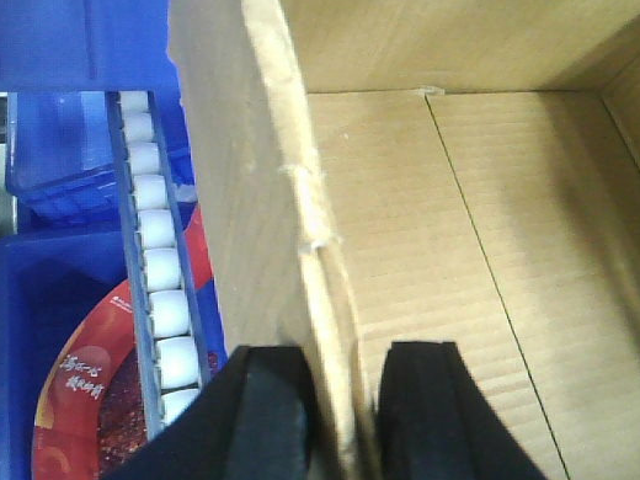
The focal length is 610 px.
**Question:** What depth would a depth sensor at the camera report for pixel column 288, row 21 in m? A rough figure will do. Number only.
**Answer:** 0.30

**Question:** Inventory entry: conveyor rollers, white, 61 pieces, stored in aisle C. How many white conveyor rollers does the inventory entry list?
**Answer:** The entry lists 61 pieces.

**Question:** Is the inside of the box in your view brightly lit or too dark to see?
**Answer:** Brightly lit

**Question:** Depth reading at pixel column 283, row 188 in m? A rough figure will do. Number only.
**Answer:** 0.10

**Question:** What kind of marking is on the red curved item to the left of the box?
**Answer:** Small pale printed lettering

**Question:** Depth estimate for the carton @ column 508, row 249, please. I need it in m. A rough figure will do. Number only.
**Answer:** 0.34

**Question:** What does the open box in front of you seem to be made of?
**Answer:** It seems to be made of cardboard.

